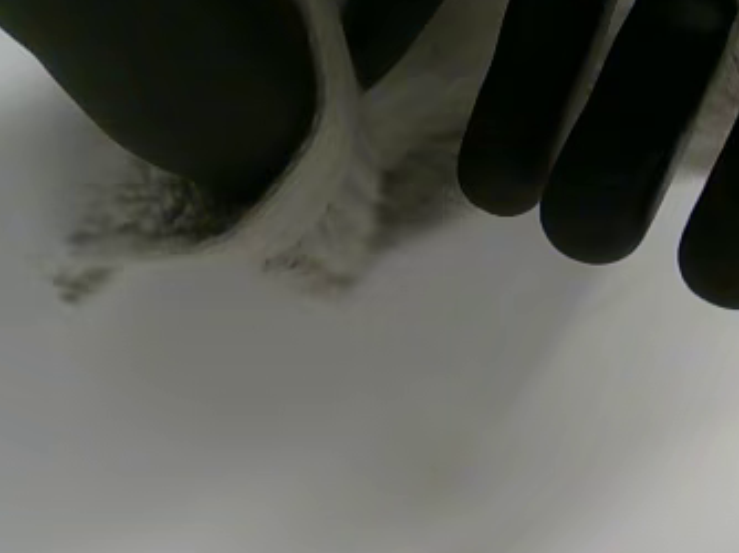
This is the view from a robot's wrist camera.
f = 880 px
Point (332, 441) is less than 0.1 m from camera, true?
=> Nope
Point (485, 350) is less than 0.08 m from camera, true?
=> Nope
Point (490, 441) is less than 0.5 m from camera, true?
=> Yep
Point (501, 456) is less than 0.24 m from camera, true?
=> Yep
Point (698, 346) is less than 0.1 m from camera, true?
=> Nope
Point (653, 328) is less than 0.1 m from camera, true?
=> Nope
